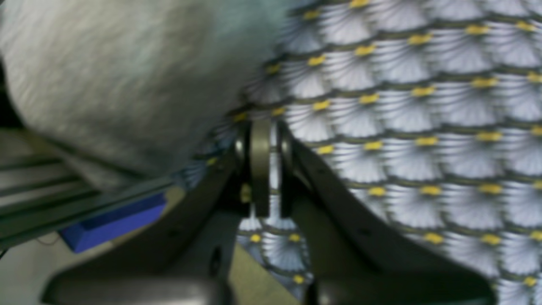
Find the distance between the blue block near (112,223) and the camera. Use inches.
Answer: 11.2in
How far away does the spot at (479,224) sit from the point where this was shot? Use inches.
Answer: 4.9in
Please estimate how far the spot at (29,198) lies from the blue block near (112,223). Use inches.
Answer: 4.0in
I need the actual distance from the spot at (449,67) to the spot at (474,241), not the on-screen one. Use inches.
Answer: 3.8in
What depth would a depth sensor at the camera report for the spot at (479,230)? Use inches.
Answer: 4.9in
